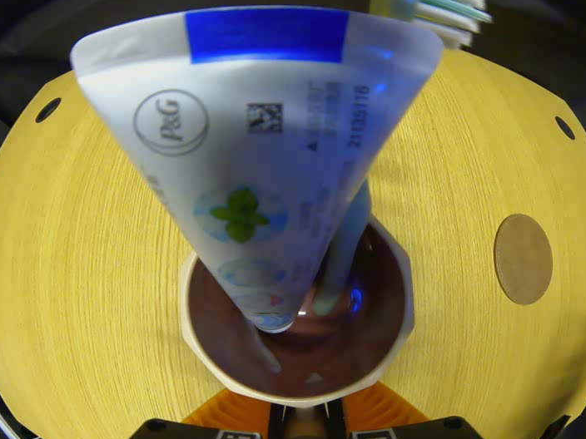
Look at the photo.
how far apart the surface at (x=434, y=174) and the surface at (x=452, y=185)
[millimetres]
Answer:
24 millimeters
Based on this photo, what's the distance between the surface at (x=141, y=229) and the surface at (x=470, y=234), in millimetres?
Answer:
309 millimeters
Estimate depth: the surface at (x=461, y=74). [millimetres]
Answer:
320 millimeters
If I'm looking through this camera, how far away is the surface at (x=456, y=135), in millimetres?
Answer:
259 millimeters
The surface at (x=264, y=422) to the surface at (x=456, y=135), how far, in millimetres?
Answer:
343 millimeters
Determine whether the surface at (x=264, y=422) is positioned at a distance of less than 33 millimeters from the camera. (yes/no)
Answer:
No
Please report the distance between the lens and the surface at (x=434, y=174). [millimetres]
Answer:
237 millimeters
